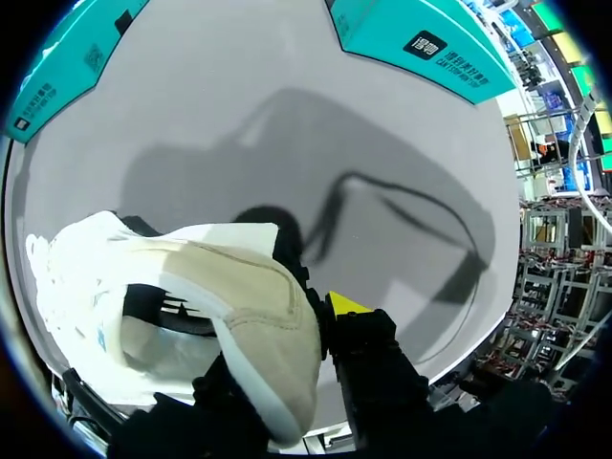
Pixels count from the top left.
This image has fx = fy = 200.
Which of point (186, 90) and point (443, 190) is the camera farther from?
point (443, 190)
what is distance of point (402, 323) to the camera
around 239 millimetres
How much distance separates the camera from point (440, 117)?
around 260 millimetres
I need to know: is point (229, 88) over 300 millimetres from the camera?
no
Could you estimate how far point (429, 262) is from the camera?
around 249 millimetres
How far into the scene is point (154, 187), counting from the camera?
around 164 millimetres
